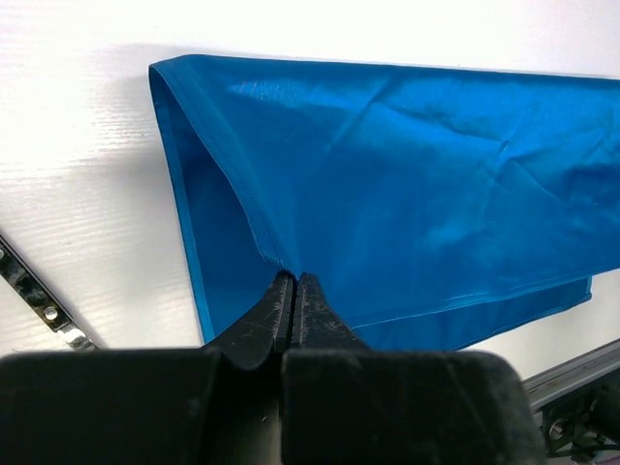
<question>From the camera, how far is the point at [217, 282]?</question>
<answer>Looks like 28.2 cm.</answer>
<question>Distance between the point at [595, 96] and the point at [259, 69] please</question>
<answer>It's about 36.6 cm.</answer>
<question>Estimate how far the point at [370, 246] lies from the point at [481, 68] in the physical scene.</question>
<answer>My estimate is 19.8 cm.</answer>
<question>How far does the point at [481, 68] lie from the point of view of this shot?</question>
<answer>Close to 34.6 cm.</answer>
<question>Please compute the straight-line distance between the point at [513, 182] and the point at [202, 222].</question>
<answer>Around 30.2 cm.</answer>
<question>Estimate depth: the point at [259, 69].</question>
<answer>Its depth is about 25.9 cm.</answer>
